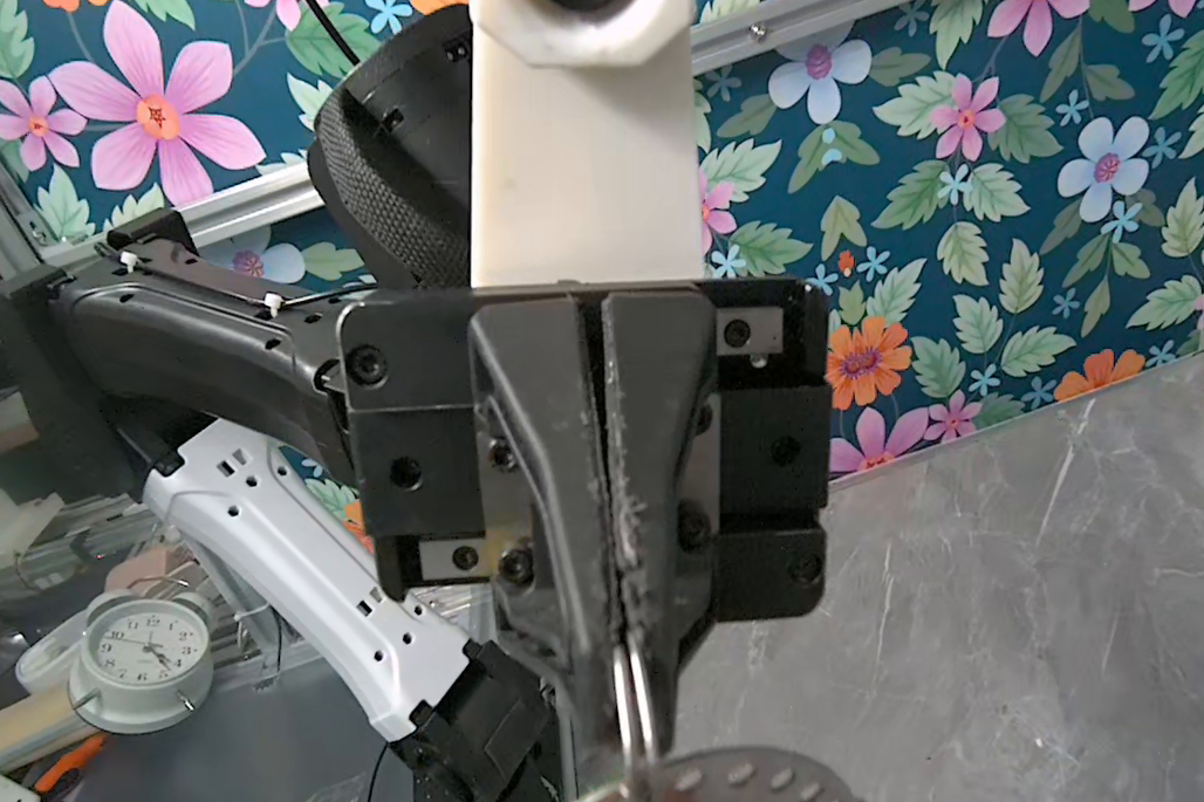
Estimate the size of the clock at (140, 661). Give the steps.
Physical size ≈ 11.9 cm
Endpoints: (140, 596), (142, 730)
Apparent size = √((142 - 140)² + (730 - 596)²) = 134 px
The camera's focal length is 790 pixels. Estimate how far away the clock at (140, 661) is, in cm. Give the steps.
Distance = focal length × physical size / apparent size = 790 × 11.9 / 134 = 70.2 cm
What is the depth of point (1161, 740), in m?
0.483
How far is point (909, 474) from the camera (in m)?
0.748
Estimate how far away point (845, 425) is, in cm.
82.9
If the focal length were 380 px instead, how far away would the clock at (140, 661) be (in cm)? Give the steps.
Distance = focal length × physical size / apparent size = 380 × 11.9 / 134 = 33.7 cm
